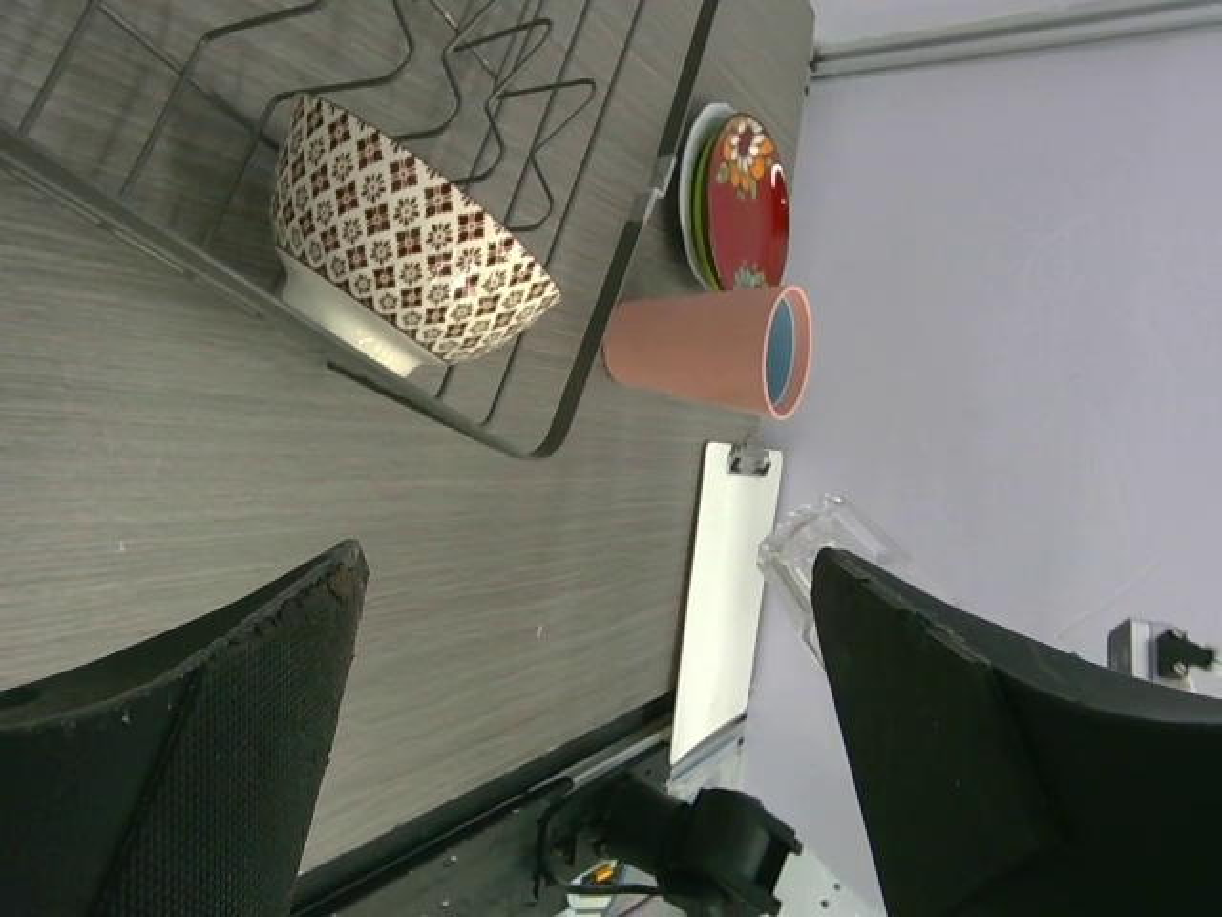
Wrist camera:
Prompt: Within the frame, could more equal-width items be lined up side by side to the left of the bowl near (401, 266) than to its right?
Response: no

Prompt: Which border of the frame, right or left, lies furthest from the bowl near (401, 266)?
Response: right

